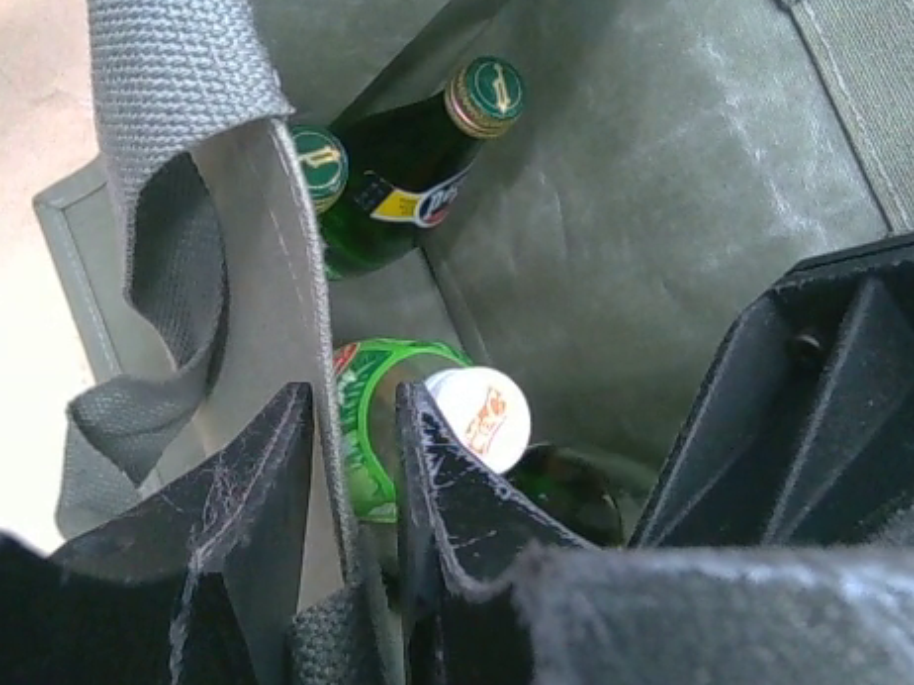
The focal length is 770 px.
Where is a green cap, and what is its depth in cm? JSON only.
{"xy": [323, 159], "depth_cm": 24.3}
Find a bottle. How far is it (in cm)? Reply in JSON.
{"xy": [412, 153], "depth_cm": 31.5}
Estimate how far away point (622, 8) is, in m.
0.27
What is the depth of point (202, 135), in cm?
11.9
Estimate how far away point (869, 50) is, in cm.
21.5
